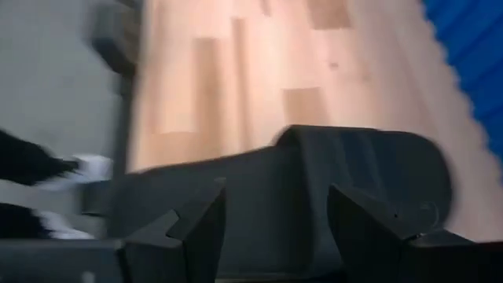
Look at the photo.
Q: Is the black slide at pixel (315,189) less than 0.08m from the gripper's fingertips?
A: yes
